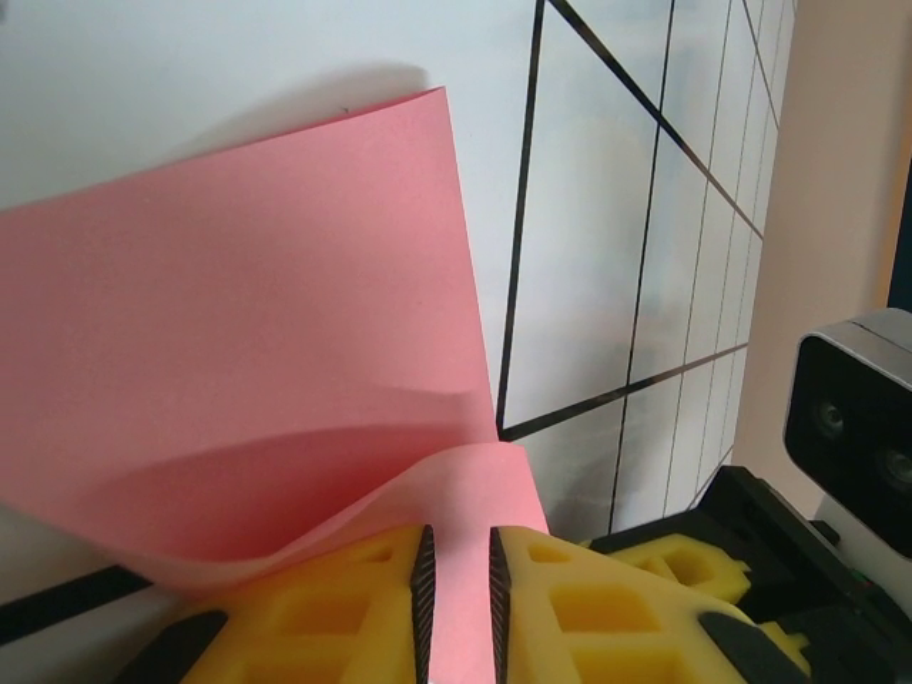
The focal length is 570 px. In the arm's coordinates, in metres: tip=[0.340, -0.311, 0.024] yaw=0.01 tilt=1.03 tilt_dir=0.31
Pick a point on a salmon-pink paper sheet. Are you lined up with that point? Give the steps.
Salmon-pink paper sheet: pixel (245, 376)
Spot straight below the gripper: (395, 527)
Offset right in the image ≈ -0.030 m
Offset up in the image ≈ 0.034 m
Image right, in the arm's axes = (cos(yaw), sin(yaw)) = (cos(0.01), sin(0.01)) = (1.000, 0.010)
Image up, in the arm's axes = (-sin(yaw), cos(yaw)) = (-0.010, 1.000)
Move = offset right × image right + offset up × image up = -0.030 × (1.000, 0.010) + 0.034 × (-0.010, 1.000) = (-0.030, 0.034) m
Goal = tip + move = (0.340, -0.311) + (-0.030, 0.034) = (0.310, -0.277) m
Length of the move = √((-0.030)² + 0.034²) = 0.045 m
Lined up (within 0.02 m)? 0.045 ≥ 0.02, so no
